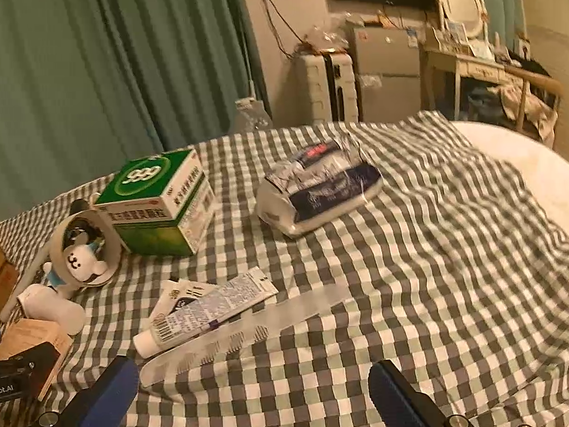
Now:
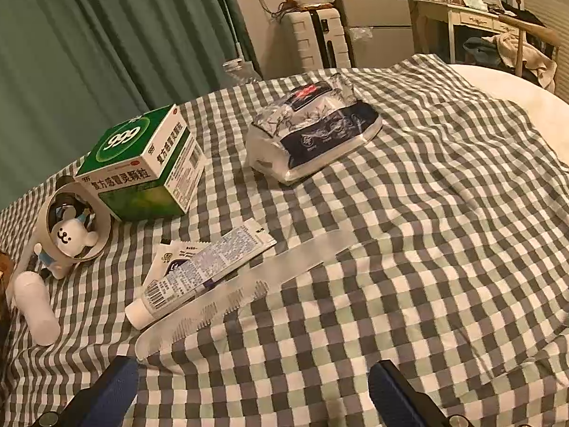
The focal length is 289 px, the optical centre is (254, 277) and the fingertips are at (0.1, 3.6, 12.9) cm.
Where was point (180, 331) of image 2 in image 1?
[184, 363]
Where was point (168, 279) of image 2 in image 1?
[176, 316]
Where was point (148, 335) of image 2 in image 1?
[153, 365]
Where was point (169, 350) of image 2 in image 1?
[172, 380]
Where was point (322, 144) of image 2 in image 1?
[327, 202]
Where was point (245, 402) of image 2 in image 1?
out of view
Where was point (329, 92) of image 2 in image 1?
[337, 152]
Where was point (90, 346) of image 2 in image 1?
[94, 368]
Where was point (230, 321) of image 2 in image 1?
[232, 360]
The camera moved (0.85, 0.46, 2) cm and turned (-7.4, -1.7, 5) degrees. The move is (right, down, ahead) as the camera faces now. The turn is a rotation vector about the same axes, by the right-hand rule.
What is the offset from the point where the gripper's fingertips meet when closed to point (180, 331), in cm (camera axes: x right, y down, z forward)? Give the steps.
Match in image 1: (184, 363)
Lens distortion: too large to triangulate
Depth by eye ~ 17.4 cm
Right of the camera ~ -4.6 cm
Down from the camera ~ 3.3 cm
From the fingertips = (right, down, depth) - fingertips = (-4.6, 3.3, 17.4) - (0.1, 3.6, 12.9) = (-4.7, -0.3, 4.5) cm
Between the fingers? no
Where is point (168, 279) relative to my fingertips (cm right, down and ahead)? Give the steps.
Match in image 1: (176, 316)
Lens distortion: small
Corrected for the turn = (176, 316) rotated by (7.4, 1.7, -5) degrees = (188, 284)
Parallax in x = 188 - 168 = 20 px
Pixels from centre = 188 - 254 = -66 px
Depth = (focal length * move right - pixels from centre * move ahead) / parallax = (289 * 0.85 - (-66) * 2) / 20 = (245.65 - (-132)) / 20 = 377.65 / 20 = 18.9 cm
Right of the camera ~ -5.8 cm
Down from the camera ~ 0.2 cm
From the fingertips = (right, down, depth) - fingertips = (-5.8, 0.2, 18.9) - (0.1, 3.6, 12.9) = (-5.9, -3.4, 6.0) cm
Between the fingers? no
